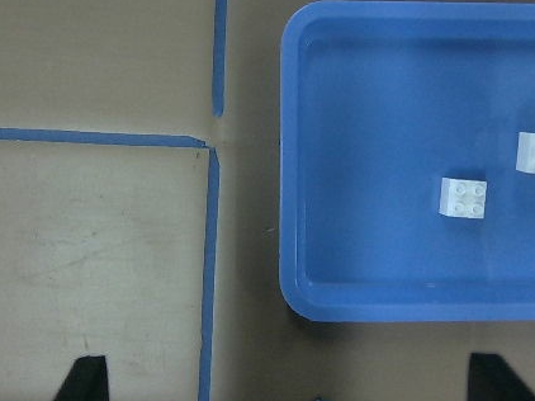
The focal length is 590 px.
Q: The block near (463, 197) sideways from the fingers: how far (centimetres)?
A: right 17
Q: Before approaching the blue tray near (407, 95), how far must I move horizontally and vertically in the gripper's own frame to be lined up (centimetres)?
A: right 13 and up 7
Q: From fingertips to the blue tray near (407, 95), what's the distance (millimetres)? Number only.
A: 392
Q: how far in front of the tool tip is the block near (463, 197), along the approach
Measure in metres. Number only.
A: 0.34
